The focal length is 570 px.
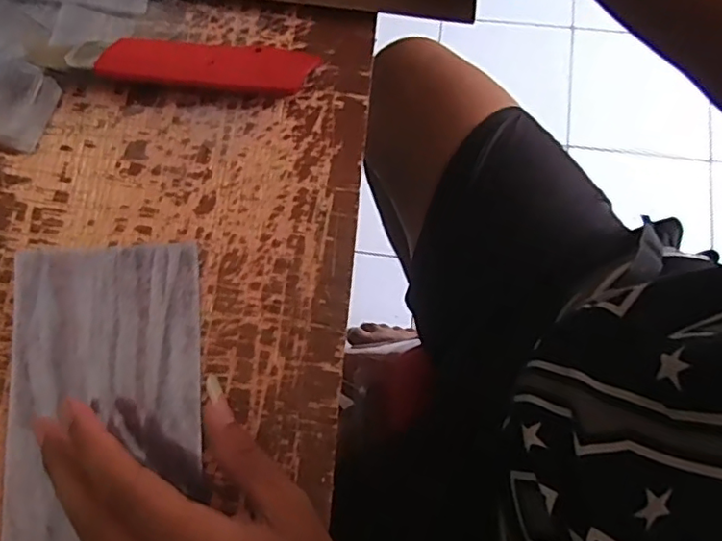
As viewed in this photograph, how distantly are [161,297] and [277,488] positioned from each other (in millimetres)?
125

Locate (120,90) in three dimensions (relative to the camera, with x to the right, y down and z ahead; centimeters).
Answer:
(-15.2, -11.3, 33.8)

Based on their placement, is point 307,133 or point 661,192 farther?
point 661,192

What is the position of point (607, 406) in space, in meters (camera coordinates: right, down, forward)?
(0.139, 0.079, 0.353)

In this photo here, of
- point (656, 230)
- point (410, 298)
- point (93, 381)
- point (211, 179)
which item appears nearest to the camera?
point (93, 381)

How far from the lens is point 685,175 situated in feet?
4.550

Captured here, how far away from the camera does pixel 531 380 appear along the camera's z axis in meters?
0.414

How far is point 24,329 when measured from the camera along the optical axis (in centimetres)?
29.6

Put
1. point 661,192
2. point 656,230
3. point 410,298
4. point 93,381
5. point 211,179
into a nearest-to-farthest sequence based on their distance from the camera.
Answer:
1. point 93,381
2. point 211,179
3. point 656,230
4. point 410,298
5. point 661,192

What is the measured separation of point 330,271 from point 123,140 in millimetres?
151

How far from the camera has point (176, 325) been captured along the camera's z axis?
1.022 feet

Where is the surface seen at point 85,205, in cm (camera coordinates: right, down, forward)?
(-16.6, -3.9, 31.9)

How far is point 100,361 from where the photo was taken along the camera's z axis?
0.983ft

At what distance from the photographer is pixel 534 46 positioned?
1224 millimetres

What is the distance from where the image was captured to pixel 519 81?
1.289 meters

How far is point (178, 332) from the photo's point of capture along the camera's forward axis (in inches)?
12.24

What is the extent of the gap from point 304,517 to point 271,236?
0.156 meters

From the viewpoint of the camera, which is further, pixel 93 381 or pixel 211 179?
pixel 211 179

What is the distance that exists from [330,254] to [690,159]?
127.3cm

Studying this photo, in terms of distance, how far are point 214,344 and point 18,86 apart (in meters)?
0.204

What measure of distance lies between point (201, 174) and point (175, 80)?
0.190 feet

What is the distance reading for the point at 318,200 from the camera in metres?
0.345
